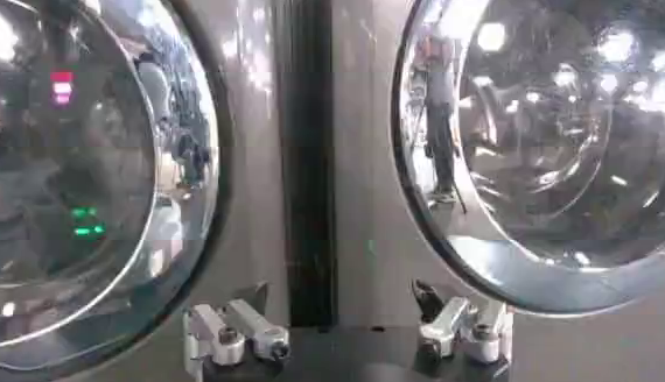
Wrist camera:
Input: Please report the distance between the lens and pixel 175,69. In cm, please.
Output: That's 43 cm.
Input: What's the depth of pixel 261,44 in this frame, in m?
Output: 0.48 m.
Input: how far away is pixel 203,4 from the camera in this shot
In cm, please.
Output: 43 cm.
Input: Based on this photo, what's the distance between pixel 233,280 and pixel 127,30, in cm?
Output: My estimate is 33 cm.
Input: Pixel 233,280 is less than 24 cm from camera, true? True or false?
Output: False
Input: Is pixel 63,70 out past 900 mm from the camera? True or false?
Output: False
